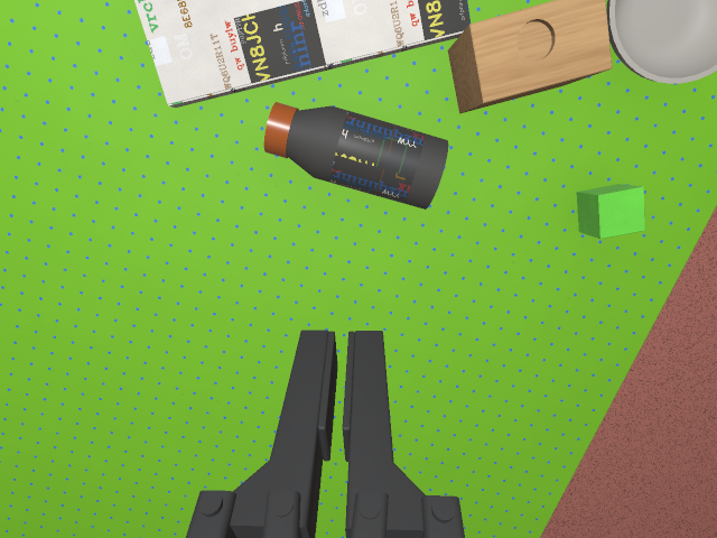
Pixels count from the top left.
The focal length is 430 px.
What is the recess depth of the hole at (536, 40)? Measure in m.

0.004

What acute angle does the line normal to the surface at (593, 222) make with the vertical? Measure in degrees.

90

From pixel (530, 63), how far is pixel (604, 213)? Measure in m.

0.106

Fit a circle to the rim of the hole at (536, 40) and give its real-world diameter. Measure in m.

0.019

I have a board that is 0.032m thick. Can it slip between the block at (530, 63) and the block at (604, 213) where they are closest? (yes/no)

yes

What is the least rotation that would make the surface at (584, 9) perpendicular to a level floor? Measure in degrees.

90

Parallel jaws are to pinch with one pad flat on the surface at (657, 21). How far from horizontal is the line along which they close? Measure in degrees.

90

